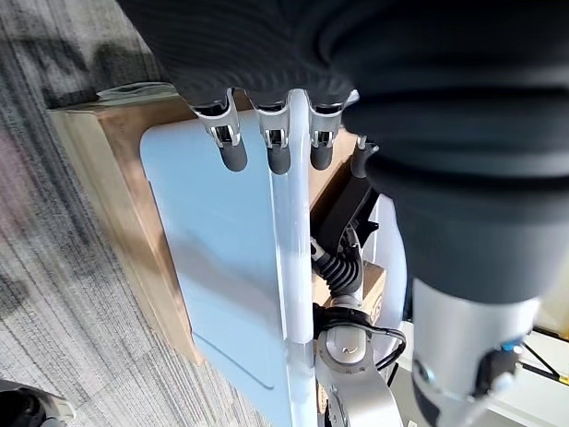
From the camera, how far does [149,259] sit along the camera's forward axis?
1.460 feet

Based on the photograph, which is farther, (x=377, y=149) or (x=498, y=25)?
(x=377, y=149)

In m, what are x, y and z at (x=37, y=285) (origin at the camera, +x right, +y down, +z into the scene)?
(-0.398, 0.117, 0.475)

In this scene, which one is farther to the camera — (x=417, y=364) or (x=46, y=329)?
(x=46, y=329)

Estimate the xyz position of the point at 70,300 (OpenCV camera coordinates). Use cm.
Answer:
(-37.3, 15.2, 51.1)

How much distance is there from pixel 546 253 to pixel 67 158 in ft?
1.90

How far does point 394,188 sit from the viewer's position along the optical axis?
6.3 cm

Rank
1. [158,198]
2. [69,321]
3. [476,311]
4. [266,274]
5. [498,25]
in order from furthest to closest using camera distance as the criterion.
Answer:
[69,321] > [158,198] > [266,274] > [476,311] > [498,25]

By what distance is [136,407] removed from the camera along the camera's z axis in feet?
2.15

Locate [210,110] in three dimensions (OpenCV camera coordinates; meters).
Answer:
(-0.030, -0.043, 0.125)

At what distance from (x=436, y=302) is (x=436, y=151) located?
3.9 cm

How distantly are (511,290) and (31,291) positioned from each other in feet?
2.04

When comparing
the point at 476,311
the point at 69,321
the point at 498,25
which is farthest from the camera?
the point at 69,321

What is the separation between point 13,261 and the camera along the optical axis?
449 mm

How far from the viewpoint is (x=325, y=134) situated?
0.16 m

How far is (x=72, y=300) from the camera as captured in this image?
514 millimetres

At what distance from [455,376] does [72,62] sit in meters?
0.60

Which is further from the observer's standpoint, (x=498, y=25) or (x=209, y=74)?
(x=209, y=74)

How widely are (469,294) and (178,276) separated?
0.42 m

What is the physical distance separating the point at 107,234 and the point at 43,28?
12.26 inches

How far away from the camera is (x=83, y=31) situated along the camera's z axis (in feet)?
1.52

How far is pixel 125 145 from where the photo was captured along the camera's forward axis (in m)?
0.36

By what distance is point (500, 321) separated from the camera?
2.52 inches
